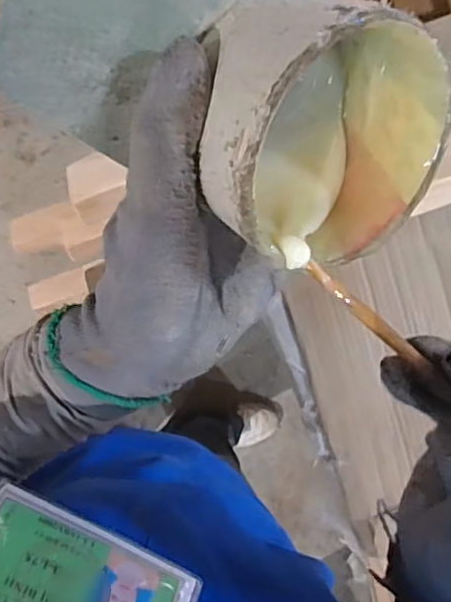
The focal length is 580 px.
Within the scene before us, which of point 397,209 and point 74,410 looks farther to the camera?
point 74,410

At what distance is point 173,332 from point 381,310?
507mm

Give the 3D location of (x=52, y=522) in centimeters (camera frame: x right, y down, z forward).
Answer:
(-7.4, 9.5, 23.4)

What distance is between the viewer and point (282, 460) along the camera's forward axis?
134.9 cm

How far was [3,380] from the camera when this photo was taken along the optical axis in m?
0.254

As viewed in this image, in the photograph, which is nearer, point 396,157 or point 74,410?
point 396,157

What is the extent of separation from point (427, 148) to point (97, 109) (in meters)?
0.114

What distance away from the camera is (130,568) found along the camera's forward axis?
0.232 m

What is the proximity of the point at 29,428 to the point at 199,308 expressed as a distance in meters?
0.105

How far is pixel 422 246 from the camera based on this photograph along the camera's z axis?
2.254 feet

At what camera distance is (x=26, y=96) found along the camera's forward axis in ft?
0.572

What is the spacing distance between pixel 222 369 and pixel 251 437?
0.566 ft

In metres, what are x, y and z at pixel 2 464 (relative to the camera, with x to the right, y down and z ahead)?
(-0.114, 0.083, 0.278)

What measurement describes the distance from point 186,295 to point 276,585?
16.7 centimetres

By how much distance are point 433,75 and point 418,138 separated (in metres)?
0.025

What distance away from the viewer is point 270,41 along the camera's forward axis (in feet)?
0.579

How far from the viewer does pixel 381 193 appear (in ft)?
0.735

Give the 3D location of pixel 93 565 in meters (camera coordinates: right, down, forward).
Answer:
(-0.055, 0.109, 0.227)

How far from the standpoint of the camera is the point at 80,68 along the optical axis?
180mm

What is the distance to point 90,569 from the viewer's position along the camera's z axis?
0.225 metres
